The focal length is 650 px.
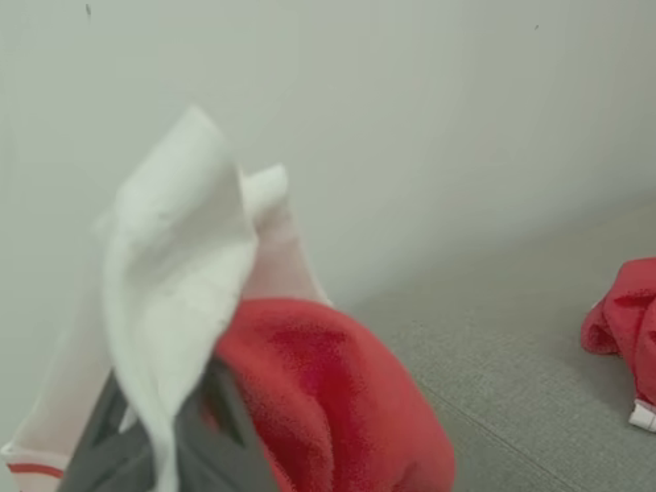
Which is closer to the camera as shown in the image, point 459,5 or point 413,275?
point 459,5

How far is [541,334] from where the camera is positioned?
57.8 cm

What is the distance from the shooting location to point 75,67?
500mm

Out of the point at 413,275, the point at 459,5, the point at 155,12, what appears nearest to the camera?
the point at 155,12

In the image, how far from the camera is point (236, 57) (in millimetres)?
598

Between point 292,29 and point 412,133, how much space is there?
0.212 metres

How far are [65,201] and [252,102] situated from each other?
205mm

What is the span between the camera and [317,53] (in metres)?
0.655

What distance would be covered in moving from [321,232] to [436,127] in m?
0.184

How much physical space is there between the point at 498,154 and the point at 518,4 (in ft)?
0.578

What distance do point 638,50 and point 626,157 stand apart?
161 mm

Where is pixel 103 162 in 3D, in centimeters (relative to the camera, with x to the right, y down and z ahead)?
(-19.3, -7.6, 54.2)

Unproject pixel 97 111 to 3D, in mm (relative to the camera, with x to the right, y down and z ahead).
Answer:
(-191, -116, 523)

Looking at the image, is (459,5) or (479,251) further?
(479,251)

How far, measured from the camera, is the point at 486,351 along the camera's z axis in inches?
21.97

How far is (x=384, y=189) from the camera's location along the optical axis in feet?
2.577

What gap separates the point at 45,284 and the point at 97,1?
24.1cm

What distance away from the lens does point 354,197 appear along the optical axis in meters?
0.757

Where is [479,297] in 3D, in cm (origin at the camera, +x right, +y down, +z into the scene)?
(13.7, 4.9, 63.4)

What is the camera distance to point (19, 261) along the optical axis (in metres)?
0.515

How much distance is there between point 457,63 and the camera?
0.785 m

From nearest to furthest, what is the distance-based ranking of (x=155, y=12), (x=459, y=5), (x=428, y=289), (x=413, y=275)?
1. (x=155, y=12)
2. (x=428, y=289)
3. (x=459, y=5)
4. (x=413, y=275)
